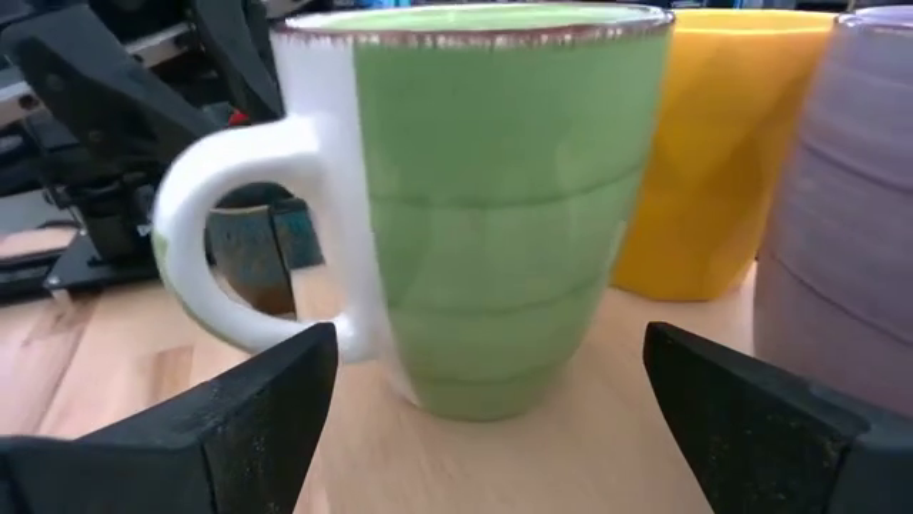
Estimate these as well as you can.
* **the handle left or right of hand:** Left.
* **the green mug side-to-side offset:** 0.010 m to the left.
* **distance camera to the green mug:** 0.081 m.
